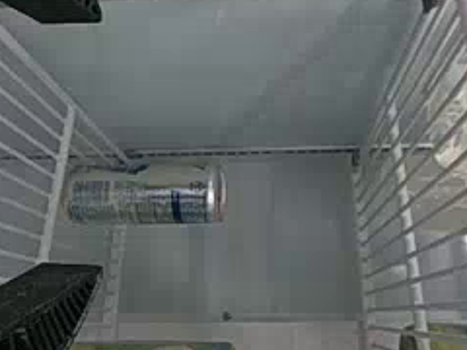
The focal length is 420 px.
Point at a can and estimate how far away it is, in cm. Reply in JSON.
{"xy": [172, 195], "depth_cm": 35.1}
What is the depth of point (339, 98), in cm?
39.2
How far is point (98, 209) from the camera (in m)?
0.354
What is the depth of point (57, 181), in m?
0.346
